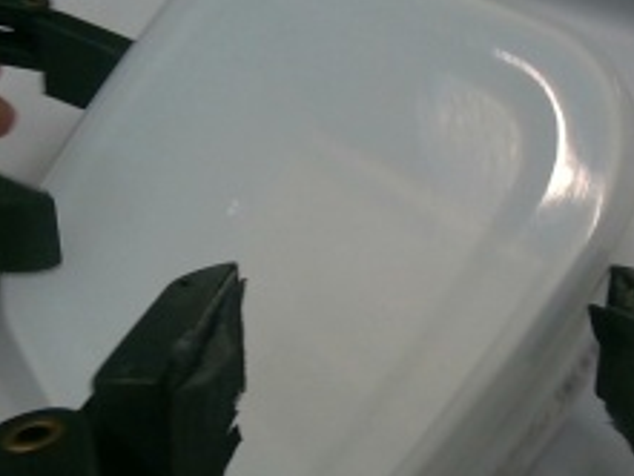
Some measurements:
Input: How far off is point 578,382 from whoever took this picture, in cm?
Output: 13.1 centimetres
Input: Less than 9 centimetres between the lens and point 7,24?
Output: No
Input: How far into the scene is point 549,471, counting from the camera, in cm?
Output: 13.3 centimetres
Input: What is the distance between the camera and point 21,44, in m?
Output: 0.193 metres
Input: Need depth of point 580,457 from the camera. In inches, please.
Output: 5.2 inches
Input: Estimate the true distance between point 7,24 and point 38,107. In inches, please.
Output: 5.2 inches
